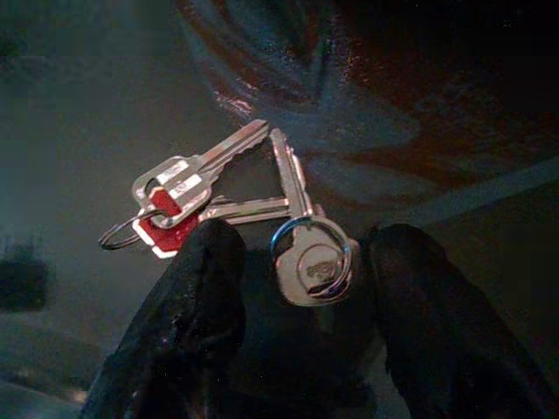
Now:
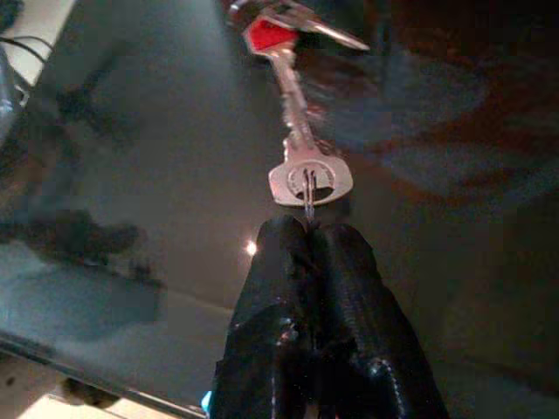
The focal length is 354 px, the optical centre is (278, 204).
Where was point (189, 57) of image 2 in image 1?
hidden
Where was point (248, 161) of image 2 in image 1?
hidden
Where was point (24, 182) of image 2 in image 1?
out of view
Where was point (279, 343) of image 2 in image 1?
on the gripper
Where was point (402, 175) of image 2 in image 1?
moved
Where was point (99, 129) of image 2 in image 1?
out of view
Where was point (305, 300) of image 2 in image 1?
on the gripper
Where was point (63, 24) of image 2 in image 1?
out of view
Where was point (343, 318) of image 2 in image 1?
on the gripper
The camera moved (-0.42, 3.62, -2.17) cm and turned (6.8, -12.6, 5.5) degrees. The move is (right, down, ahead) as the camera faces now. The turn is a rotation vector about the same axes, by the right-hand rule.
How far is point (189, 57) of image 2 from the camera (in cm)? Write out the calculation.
Match in image 1: hidden, so can't triangulate
Depth by eye ≈ 19.5 cm
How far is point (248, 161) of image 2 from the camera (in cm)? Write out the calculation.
Match in image 1: hidden, so can't triangulate
Depth by eye ≈ 16.4 cm
